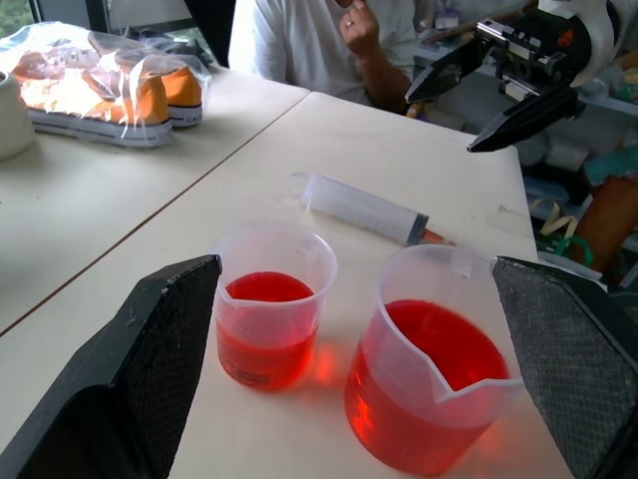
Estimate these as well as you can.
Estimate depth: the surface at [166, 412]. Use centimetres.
7.0 centimetres

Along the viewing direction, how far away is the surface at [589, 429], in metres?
0.065 metres

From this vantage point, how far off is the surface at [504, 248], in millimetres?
439 millimetres

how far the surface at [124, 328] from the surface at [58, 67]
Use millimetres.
558 millimetres

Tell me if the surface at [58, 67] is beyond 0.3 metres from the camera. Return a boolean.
true

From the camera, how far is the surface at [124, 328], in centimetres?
6.5 centimetres

